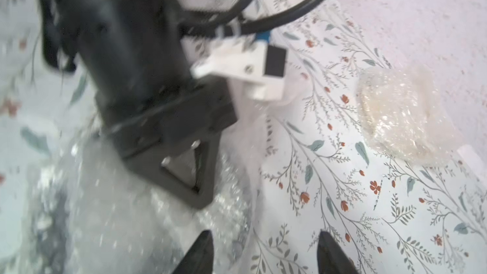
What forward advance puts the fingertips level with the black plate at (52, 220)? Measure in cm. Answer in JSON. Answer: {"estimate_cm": 4.9}
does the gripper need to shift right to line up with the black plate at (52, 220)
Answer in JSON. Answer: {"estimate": false}
